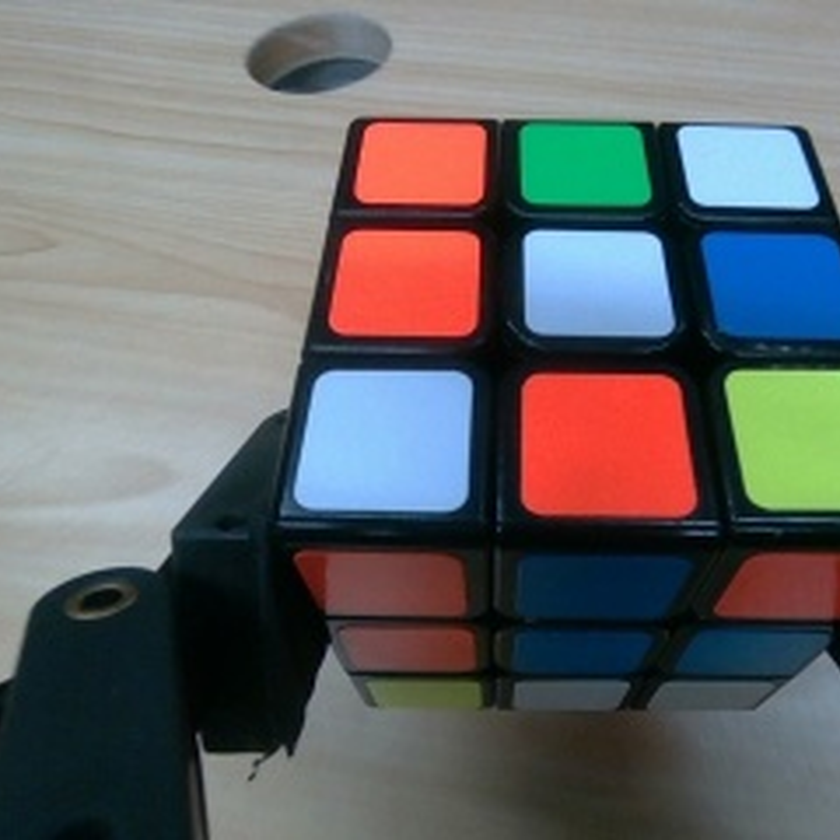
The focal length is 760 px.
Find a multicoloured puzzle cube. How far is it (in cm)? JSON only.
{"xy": [607, 495], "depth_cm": 6.3}
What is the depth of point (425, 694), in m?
0.092
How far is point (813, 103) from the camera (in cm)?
22.8
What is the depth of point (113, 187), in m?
0.223
